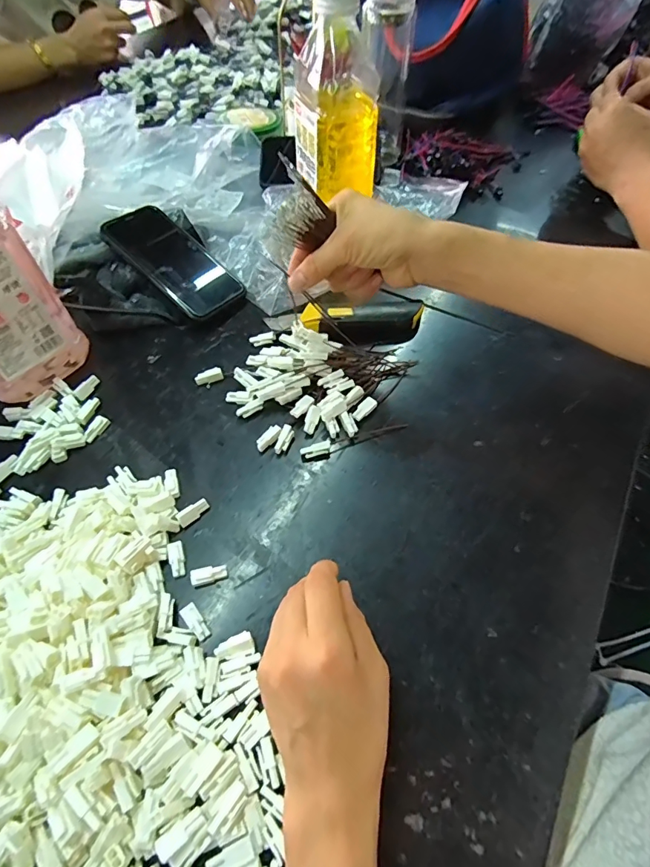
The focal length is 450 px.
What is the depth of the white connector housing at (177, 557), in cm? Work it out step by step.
Edges: (172, 542), (179, 577)
Physical span parallel to the image plane ≈ 2.7 cm
Span in the image = √((179 − 172)² + (577 − 542)²) = 36 px
Distance = focal length × physical span / span in the image = 450 × 2.7 / 36 = 33.8 cm
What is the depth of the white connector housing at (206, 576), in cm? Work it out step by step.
Edges: (189, 579), (227, 572)
Physical span parallel to the image plane ≈ 2.8 cm
Span in the image = √((227 − 189)² + (579 − 572)²) = 39 px
Distance = focal length × physical span / span in the image = 450 × 2.8 / 39 = 32.3 cm
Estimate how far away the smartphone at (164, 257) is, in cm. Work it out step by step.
Edges: (119, 216), (223, 311)
Physical span parallel to the image plane ≈ 14.9 cm
Span in the image = √((223 − 119)² + (311 − 216)²) = 141 px
Distance = focal length × physical span / span in the image = 450 × 14.9 / 141 = 47.6 cm
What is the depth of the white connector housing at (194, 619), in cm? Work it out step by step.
Edges: (185, 606), (206, 639)
Physical span parallel to the image plane ≈ 2.7 cm
Span in the image = √((206 − 185)² + (639 − 606)²) = 39 px
Distance = focal length × physical span / span in the image = 450 × 2.7 / 39 = 31.2 cm
